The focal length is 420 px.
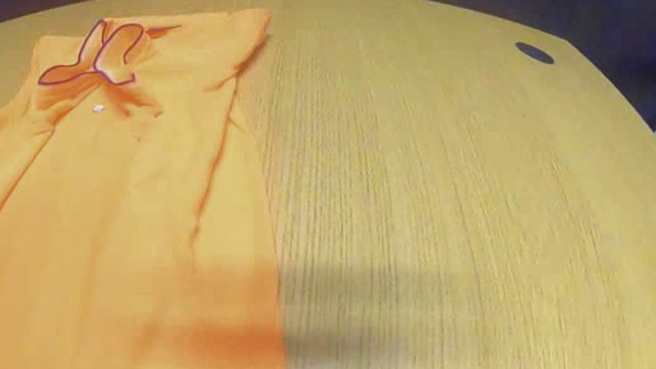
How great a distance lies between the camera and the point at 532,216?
23.8cm

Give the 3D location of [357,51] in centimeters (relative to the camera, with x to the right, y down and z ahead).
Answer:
(3.6, -14.5, 37.7)

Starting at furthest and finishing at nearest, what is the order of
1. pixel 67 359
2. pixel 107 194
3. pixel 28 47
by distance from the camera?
pixel 28 47
pixel 107 194
pixel 67 359

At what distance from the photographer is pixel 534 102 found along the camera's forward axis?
1.146 ft

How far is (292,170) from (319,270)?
76 millimetres

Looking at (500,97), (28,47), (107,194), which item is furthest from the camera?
(28,47)

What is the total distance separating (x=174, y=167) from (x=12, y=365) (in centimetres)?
15.1

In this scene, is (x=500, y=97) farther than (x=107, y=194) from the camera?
Yes

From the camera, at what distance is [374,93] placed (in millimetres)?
316

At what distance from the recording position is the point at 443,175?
0.25m

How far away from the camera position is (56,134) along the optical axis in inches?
9.81

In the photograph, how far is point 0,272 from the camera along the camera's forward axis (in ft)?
0.54

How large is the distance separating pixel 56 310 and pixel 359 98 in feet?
0.84

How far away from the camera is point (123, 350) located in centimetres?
14.6

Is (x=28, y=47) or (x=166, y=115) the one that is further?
(x=28, y=47)

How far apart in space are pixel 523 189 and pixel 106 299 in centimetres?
26.0

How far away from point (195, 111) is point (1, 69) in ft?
1.06

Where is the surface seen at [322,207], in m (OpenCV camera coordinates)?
(-0.003, 0.014, 0.222)

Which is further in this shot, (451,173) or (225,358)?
(451,173)

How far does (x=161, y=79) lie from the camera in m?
0.29

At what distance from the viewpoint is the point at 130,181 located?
8.53 inches

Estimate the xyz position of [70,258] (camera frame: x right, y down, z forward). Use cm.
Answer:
(-13.1, 3.8, 17.6)

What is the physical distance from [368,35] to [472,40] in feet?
0.45
